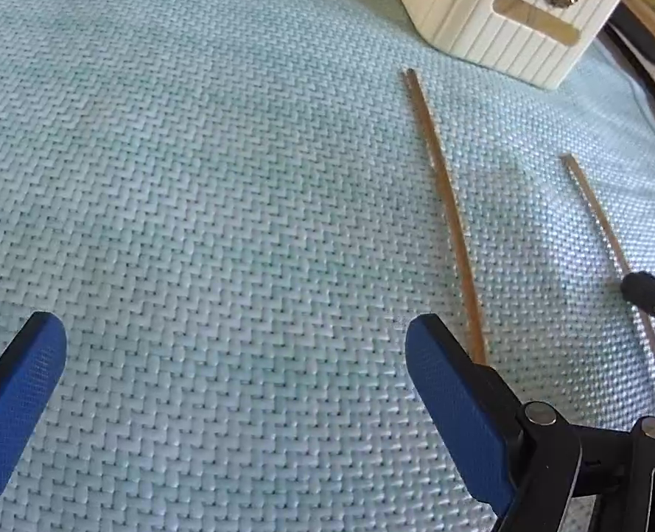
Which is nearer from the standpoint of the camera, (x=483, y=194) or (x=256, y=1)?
(x=483, y=194)

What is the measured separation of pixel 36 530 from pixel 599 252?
32.2 centimetres

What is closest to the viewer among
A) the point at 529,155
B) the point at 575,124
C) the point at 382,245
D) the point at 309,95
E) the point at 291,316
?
the point at 291,316

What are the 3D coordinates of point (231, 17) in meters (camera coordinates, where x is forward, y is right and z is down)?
(0.246, -0.055, -0.153)

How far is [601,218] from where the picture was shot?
28.5 cm

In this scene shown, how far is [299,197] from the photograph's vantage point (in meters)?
0.196

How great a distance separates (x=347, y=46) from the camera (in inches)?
10.58

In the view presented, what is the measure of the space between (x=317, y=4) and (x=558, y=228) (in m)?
0.223

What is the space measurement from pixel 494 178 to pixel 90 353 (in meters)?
0.224

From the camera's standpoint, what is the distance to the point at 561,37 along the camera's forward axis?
0.978ft

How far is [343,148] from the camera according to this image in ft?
0.725

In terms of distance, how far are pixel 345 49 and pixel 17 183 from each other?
8.28 inches

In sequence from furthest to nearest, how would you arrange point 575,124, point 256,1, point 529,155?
point 575,124 > point 529,155 > point 256,1

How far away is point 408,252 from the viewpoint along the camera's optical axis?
204mm

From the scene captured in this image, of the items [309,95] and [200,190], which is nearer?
[200,190]

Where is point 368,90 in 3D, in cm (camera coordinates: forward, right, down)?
(25.3, 2.7, -10.1)

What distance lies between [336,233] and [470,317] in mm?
71

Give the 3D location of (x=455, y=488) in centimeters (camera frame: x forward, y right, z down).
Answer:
(15.7, 5.3, 8.6)

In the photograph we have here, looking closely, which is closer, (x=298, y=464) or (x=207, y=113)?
(x=298, y=464)

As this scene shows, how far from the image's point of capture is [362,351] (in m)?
0.171

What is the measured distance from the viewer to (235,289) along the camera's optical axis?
0.541 ft

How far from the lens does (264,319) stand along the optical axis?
164 millimetres

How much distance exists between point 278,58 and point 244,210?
110mm
